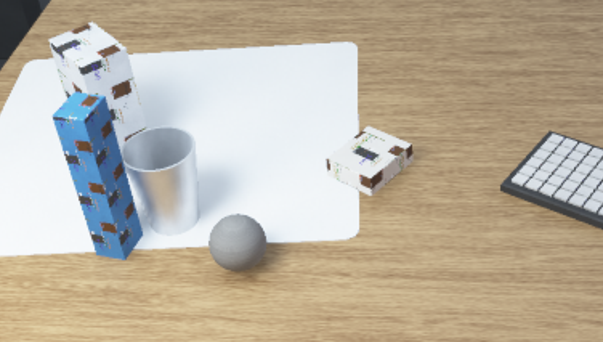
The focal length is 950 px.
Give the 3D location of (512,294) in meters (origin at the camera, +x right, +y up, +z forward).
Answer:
(0.230, -0.135, 1.024)

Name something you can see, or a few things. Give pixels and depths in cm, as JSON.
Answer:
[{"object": "ball", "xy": [238, 243], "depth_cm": 105.2}, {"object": "cup", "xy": [169, 185], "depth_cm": 109.5}, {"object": "box", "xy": [369, 161], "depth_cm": 118.4}]

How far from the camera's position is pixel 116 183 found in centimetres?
108.2

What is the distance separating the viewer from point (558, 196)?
1.116 meters

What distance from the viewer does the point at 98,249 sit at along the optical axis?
113.1 centimetres

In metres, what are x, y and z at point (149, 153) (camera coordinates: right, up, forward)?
(-0.182, 0.021, 1.155)

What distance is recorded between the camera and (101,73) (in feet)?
3.846

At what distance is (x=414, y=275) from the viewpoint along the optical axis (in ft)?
3.483

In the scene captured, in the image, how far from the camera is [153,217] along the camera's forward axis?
1.137 m

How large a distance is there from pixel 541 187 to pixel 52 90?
0.740 metres

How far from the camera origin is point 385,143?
121.0cm

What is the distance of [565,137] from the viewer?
3.969ft

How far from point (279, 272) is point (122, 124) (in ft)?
0.989
